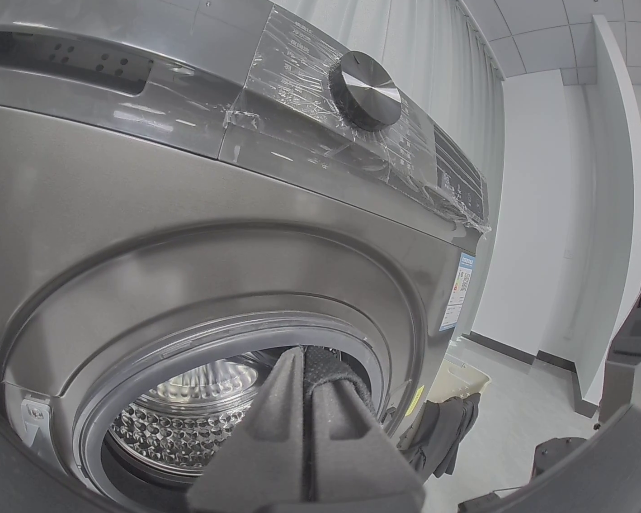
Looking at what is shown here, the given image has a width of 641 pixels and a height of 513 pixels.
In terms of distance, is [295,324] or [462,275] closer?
[295,324]

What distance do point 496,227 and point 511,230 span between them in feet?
0.486

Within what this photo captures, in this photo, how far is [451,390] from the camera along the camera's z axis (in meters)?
0.797

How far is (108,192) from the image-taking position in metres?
0.083

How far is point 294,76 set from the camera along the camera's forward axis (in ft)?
0.372

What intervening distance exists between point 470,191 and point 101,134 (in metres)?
0.361

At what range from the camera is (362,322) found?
22.1 centimetres

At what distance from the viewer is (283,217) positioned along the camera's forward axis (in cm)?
13.9

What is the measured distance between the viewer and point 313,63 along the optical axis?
4.79 inches

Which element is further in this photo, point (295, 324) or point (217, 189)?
point (295, 324)

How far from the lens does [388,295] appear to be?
0.227 m

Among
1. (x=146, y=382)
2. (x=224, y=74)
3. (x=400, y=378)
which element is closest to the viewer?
(x=224, y=74)

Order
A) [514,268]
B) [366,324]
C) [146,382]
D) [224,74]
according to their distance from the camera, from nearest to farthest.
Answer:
1. [224,74]
2. [146,382]
3. [366,324]
4. [514,268]

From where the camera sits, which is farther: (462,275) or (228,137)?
(462,275)

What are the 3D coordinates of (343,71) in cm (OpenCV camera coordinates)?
(1.7, -11.6, 12.2)

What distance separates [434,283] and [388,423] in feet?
0.743

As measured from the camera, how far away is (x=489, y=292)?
2.019 m

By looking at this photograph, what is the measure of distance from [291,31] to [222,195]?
0.395ft

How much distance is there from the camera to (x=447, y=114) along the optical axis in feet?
3.777

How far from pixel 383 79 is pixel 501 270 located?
8.089ft

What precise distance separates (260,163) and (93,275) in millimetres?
112

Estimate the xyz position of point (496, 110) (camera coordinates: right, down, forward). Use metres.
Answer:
(1.706, -1.313, 1.667)

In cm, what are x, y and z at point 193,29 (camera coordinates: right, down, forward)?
(-6.4, -11.6, 7.6)
